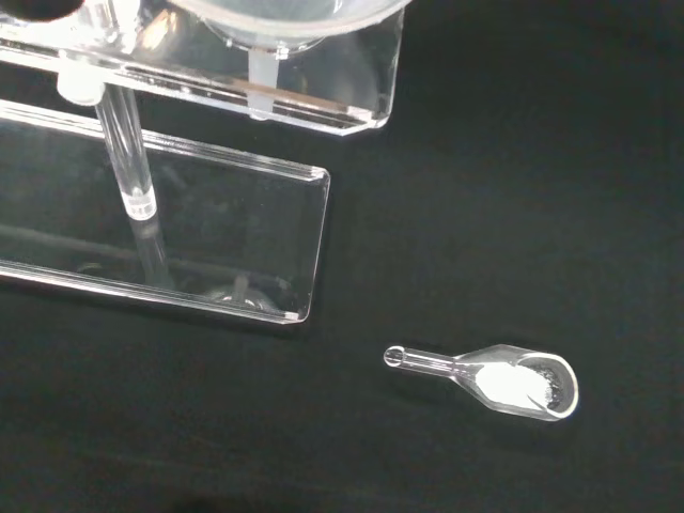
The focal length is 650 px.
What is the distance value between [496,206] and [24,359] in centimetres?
27.7

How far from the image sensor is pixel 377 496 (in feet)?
1.086

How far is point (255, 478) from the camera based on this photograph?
32.4 cm

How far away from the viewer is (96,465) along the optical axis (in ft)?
1.027

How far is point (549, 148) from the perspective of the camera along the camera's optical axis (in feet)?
1.406

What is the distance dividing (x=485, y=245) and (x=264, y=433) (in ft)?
0.559

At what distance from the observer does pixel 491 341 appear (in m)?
0.372

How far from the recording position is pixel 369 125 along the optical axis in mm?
193

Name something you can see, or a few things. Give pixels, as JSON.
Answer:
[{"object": "small clear scoop", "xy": [502, 378]}]

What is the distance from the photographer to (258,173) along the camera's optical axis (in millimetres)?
383

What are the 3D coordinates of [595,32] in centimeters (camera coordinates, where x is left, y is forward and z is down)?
(-18.0, 47.3, -16.2)

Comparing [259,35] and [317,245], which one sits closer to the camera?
[259,35]

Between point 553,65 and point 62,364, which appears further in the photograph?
point 553,65

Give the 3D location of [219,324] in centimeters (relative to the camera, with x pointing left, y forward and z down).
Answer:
(6.7, 34.8, 3.6)

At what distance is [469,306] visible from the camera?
0.378 m

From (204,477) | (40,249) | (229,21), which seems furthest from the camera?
(40,249)

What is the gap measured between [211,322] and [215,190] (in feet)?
0.254

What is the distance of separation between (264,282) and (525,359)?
0.483 ft
